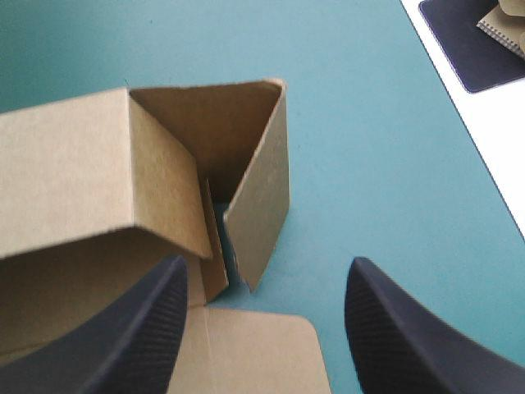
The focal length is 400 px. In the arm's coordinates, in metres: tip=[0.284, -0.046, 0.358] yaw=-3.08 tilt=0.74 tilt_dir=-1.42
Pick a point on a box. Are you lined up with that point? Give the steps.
Box: at (113, 176)
Spot straight below the gripper: (283, 321)
Gap right in the picture ≈ -0.089 m
Gap up in the picture ≈ 0.067 m
Picture right, in the arm's axes = (cos(yaw), sin(yaw)) = (cos(-3.08), sin(-3.08)) = (-0.998, -0.062)
Picture up, in the arm's axes = (-sin(yaw), cos(yaw)) = (0.062, -0.998)
Move = gap right · picture right + gap up · picture up = -0.089 · (-0.998, -0.062) + 0.067 · (0.062, -0.998) = (0.093, -0.061) m
Goal = tip + move = (0.284, -0.046) + (0.093, -0.061) = (0.377, -0.107) m
Distance to move = √(0.093² + (-0.061)²) = 0.111 m
Lined up (within 0.02 m)? 0.111 ≥ 0.02, so no
